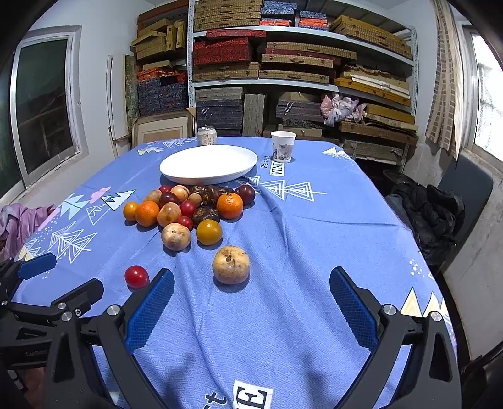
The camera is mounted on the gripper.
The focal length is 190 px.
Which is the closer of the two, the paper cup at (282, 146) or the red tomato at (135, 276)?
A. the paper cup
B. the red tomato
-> B
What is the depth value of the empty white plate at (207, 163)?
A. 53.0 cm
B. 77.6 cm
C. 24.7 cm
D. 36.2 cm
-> A
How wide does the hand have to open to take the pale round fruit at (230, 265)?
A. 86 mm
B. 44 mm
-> B
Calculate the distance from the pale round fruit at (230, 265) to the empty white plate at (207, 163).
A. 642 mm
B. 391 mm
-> B
